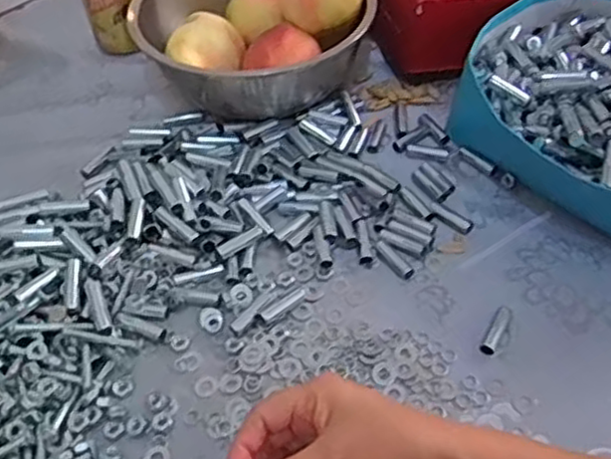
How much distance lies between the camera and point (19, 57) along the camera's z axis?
80.6cm

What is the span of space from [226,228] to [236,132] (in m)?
0.120

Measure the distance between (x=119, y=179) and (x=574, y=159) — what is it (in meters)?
0.371

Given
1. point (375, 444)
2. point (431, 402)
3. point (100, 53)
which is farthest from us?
point (100, 53)

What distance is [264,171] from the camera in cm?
62.6

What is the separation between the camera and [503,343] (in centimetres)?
50.6

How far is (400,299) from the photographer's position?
54.3 centimetres

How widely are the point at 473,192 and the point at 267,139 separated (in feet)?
0.655

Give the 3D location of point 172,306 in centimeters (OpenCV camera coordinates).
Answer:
(-10.1, 5.9, 55.2)

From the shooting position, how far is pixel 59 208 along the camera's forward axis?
0.594 m

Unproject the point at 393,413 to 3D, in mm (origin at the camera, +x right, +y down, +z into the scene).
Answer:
(49, 101, 385)

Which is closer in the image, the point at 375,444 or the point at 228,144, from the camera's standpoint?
the point at 375,444

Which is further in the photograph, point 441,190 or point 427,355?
point 441,190

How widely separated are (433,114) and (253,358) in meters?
0.315

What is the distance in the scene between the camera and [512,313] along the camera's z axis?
1.715 feet

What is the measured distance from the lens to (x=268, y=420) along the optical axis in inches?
15.68

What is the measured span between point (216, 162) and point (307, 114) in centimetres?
10.4

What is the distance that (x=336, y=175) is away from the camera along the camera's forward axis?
24.27 inches

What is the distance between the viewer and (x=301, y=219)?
59.3 cm

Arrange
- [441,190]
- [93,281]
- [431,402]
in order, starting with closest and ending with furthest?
[431,402]
[93,281]
[441,190]

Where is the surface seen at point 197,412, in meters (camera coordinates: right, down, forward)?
(-0.073, 0.125, 0.493)

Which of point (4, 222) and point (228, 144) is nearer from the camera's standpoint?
point (4, 222)

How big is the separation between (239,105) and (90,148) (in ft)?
0.490
